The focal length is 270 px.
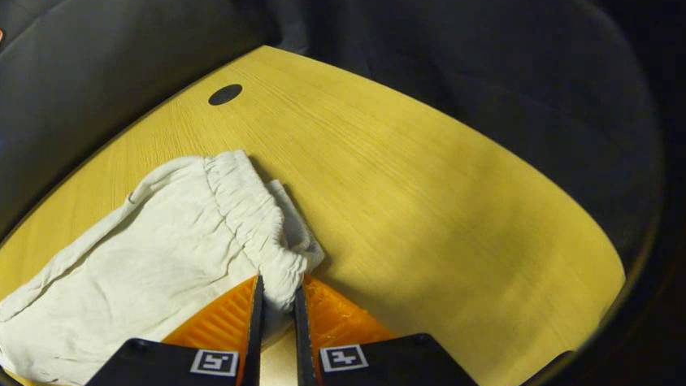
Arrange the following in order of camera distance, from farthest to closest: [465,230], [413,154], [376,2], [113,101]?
[376,2]
[113,101]
[413,154]
[465,230]

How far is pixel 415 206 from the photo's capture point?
7.08 inches

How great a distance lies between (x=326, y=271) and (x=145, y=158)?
0.299 meters

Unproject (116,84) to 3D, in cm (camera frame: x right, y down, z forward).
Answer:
(-37.9, -21.2, 28.3)

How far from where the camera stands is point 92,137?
30.7cm

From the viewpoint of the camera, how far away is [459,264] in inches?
5.87

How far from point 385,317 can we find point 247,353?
3.54 inches

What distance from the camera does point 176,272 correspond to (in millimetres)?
148

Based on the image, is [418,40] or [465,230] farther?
[418,40]

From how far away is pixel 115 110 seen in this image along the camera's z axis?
1.022 feet

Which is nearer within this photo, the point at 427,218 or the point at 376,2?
the point at 427,218

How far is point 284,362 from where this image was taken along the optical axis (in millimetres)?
117

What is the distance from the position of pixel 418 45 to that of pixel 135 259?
1.894 ft

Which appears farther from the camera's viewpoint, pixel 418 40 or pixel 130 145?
pixel 418 40

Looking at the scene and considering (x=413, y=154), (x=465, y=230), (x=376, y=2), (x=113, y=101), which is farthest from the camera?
(x=376, y=2)

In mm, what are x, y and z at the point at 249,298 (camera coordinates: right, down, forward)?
(-42, 60, 111)

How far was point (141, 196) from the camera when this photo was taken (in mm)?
184

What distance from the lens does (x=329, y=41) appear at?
1.592 feet

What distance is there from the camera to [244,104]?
30.3 cm

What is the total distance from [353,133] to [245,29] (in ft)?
1.229

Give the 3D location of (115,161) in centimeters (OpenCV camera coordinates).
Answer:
(-35.7, -5.1, 29.3)

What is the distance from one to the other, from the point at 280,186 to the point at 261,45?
42.2cm

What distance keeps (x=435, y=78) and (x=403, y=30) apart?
0.126m
